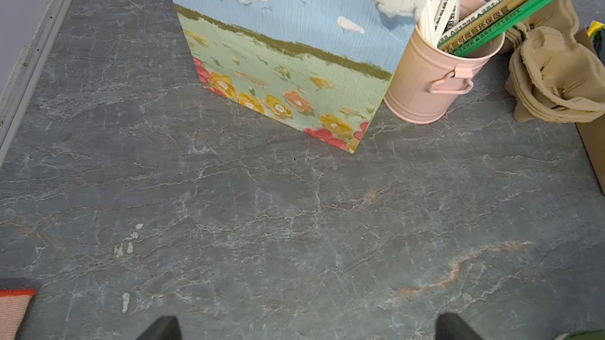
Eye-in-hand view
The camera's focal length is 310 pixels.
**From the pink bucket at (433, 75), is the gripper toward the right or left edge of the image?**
left

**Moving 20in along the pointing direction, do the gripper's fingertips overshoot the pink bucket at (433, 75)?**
yes

